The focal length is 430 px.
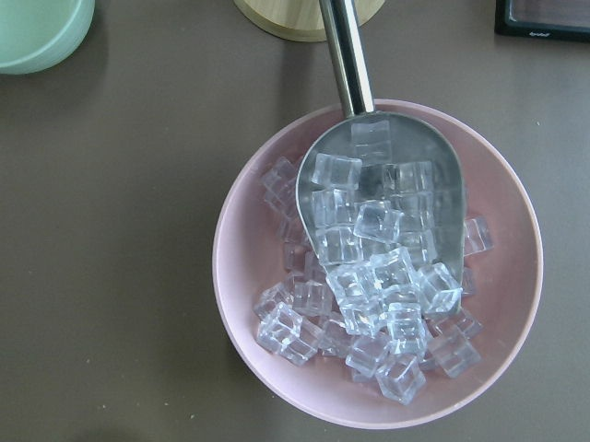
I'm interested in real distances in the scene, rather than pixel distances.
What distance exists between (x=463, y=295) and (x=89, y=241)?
0.301 m

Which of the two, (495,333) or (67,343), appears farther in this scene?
(67,343)

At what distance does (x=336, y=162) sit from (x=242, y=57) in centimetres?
15.9

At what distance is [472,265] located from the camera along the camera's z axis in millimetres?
313

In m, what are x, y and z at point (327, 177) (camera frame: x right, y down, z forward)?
(0.020, -0.027, 0.269)

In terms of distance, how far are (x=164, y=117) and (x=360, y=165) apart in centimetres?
18.7

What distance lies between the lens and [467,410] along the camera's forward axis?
0.349 m

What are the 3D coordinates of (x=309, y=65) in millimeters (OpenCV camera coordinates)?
(11, -132, 364)

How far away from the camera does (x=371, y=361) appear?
274 millimetres

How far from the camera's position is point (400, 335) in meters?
0.265

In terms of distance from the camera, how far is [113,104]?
14.33 inches

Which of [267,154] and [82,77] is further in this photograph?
[82,77]

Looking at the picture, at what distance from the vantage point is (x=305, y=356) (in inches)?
11.53

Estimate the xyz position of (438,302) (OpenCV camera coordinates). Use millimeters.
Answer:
(89, 52, 266)

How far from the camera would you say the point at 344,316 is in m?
0.271

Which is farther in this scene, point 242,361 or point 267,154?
point 242,361

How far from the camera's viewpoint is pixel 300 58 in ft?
1.197

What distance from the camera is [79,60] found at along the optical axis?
0.366m

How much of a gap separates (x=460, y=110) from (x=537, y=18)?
0.097 metres

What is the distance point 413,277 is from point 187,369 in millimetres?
205

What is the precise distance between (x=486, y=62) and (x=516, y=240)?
0.572ft
